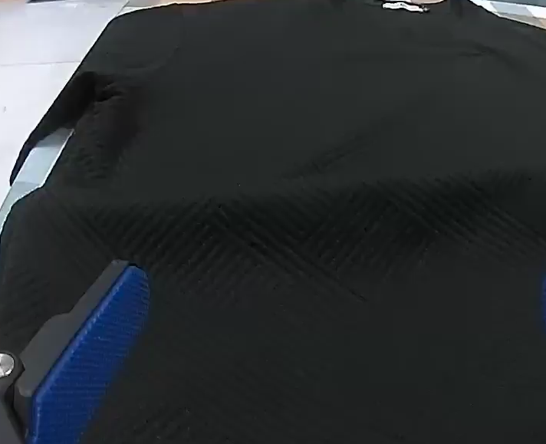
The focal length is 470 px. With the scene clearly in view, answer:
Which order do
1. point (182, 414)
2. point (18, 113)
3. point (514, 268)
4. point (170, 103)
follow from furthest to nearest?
point (18, 113) → point (170, 103) → point (514, 268) → point (182, 414)

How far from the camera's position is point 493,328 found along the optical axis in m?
0.271

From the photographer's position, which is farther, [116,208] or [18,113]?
[18,113]

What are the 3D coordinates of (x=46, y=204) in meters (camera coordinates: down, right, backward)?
(-0.006, -0.163, -0.311)

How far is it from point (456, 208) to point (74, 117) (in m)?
0.347

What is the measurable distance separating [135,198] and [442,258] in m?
0.218

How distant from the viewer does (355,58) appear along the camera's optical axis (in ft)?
1.685

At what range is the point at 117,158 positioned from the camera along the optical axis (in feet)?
1.229

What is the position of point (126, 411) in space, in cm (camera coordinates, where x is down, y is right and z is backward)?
(10.4, -8.0, -23.3)

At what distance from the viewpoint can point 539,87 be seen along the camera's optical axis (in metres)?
0.494

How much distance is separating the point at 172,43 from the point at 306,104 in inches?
7.62

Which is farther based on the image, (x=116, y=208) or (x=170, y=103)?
(x=170, y=103)

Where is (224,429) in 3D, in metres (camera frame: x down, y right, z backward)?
(0.110, -0.028, -0.230)

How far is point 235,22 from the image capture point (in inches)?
22.33

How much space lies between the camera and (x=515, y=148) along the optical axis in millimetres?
402

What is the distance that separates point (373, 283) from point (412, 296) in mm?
26

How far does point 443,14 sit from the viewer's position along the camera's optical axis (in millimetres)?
643

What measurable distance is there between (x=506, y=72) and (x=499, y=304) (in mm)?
364

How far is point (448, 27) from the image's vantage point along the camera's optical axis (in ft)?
1.985

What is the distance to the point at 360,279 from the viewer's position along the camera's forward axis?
0.299 m

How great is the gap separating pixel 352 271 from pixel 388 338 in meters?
0.052

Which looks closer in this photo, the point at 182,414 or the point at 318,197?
the point at 182,414

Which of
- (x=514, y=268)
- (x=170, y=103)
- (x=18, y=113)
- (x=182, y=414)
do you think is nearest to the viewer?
(x=182, y=414)
